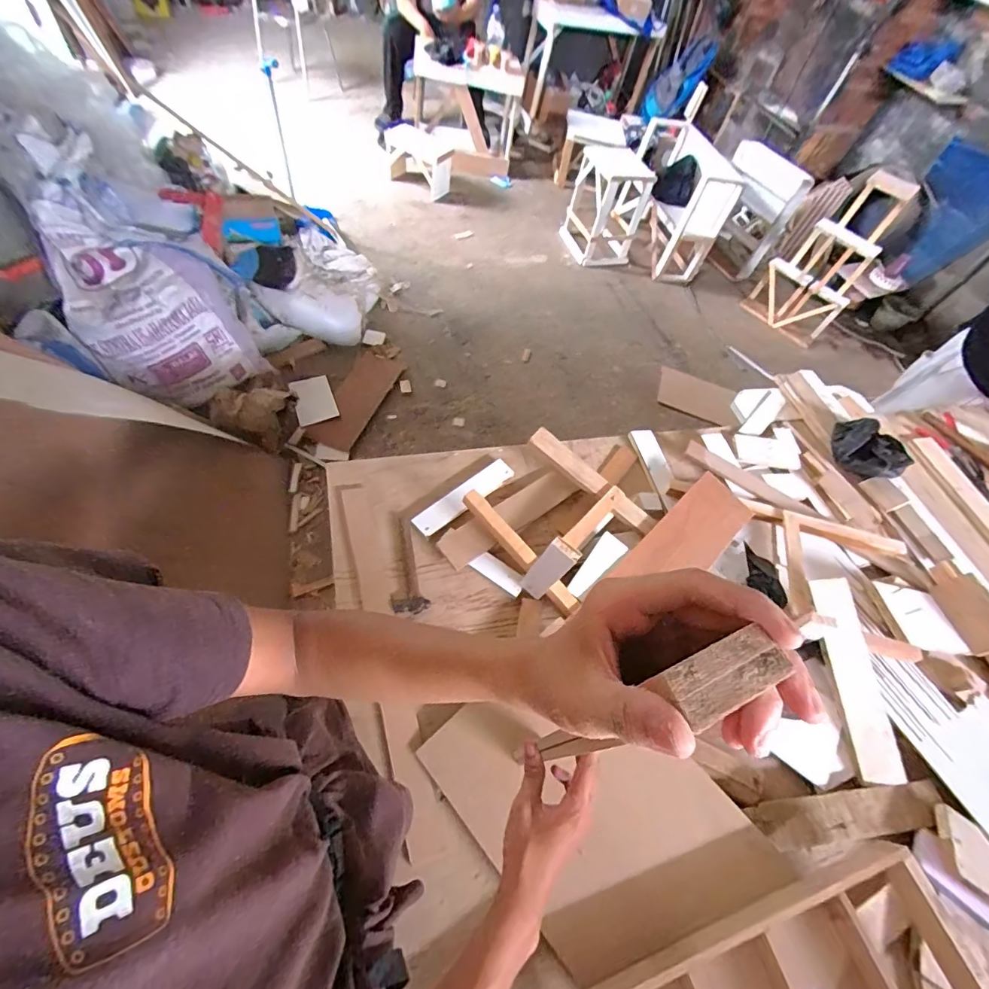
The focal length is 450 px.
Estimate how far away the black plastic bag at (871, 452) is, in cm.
115.4
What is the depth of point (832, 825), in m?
0.688
